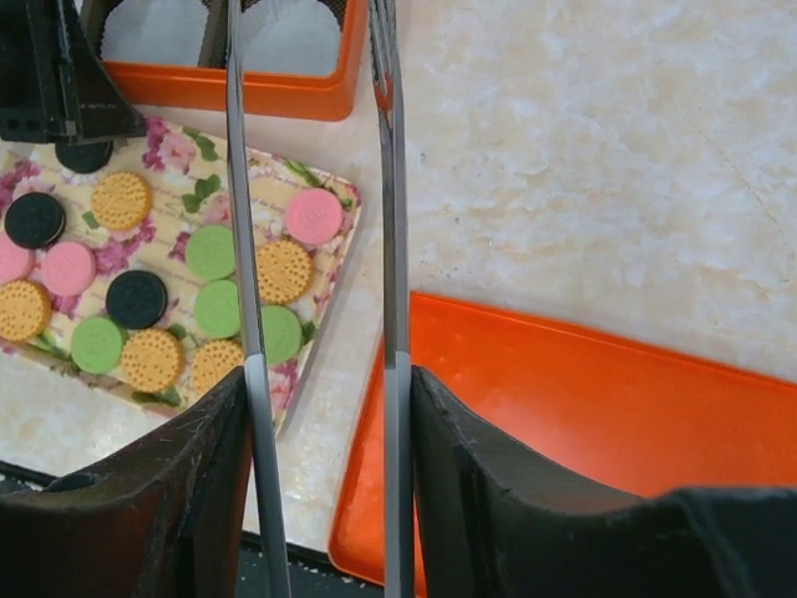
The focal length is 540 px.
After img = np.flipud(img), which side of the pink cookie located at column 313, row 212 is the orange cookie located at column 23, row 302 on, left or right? left
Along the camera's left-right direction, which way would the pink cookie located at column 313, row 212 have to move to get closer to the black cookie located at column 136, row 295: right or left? left
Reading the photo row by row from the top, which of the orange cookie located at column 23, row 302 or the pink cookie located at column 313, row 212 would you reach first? the pink cookie
